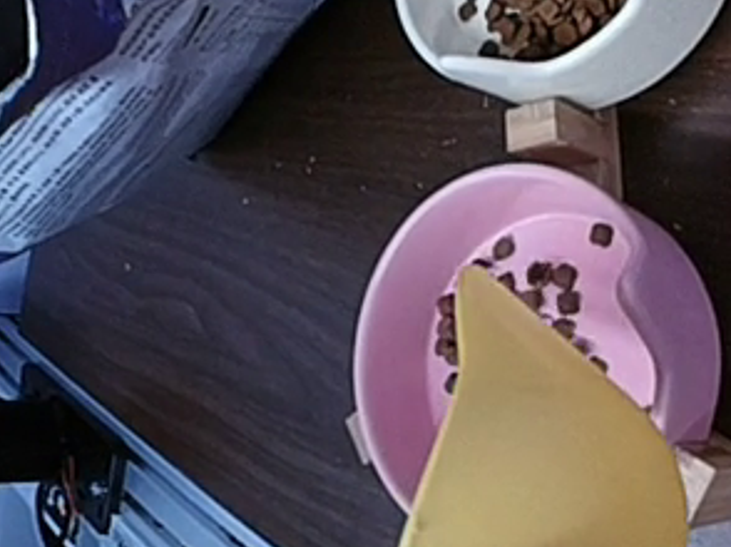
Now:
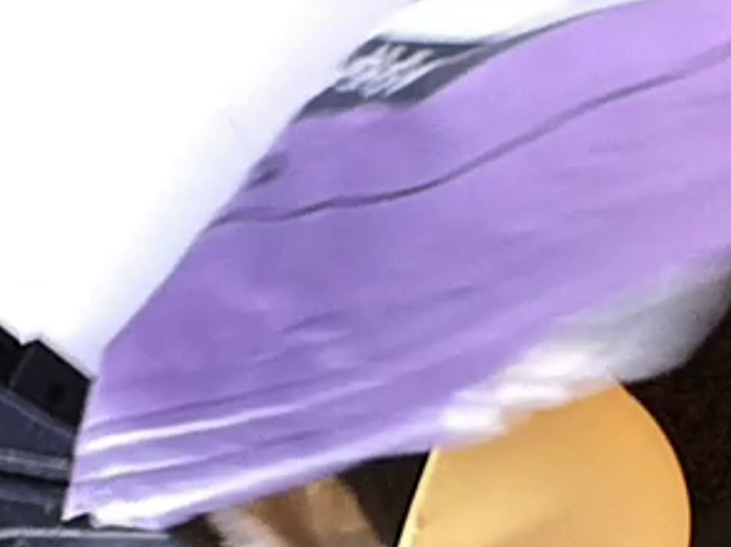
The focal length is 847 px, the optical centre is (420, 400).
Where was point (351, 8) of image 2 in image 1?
out of view
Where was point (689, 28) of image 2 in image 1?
out of view
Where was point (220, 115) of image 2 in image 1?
out of view
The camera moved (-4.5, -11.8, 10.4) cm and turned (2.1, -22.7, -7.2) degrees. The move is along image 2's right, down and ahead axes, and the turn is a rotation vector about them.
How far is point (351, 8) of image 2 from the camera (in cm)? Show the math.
Match in image 1: out of view, so can't triangulate
Estimated depth ≈ 60.1 cm
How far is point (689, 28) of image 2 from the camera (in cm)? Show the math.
Match in image 1: out of view, so can't triangulate
Estimated depth ≈ 9.9 cm
